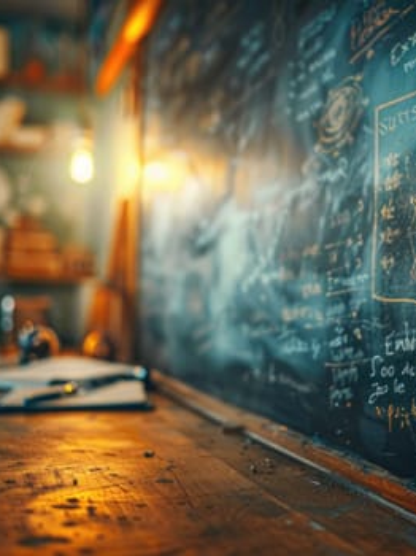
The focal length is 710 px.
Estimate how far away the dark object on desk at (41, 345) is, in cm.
382.8
